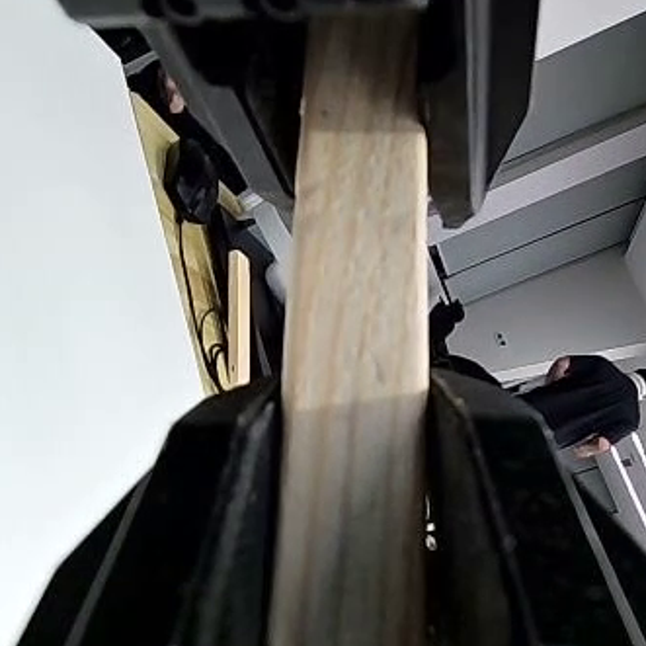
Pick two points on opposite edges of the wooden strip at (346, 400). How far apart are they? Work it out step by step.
Physical size ≈ 2.0 cm
Opposite edges: (283, 400), (424, 400)
Size in the image = 424 - 283 = 141 px
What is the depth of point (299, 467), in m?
0.080
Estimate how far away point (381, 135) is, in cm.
9.6
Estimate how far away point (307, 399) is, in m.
0.083
